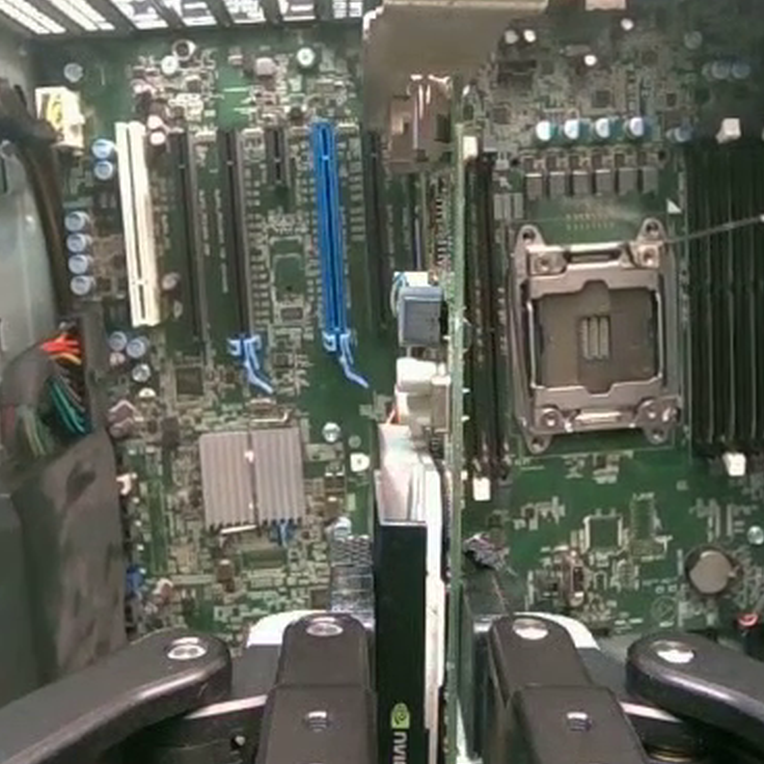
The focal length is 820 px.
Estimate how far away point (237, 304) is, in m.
0.360
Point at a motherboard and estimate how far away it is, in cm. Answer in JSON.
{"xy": [281, 279], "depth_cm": 36.0}
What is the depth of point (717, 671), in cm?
9.4
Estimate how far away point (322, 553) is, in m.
0.373
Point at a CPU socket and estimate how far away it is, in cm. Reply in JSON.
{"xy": [594, 320], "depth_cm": 36.6}
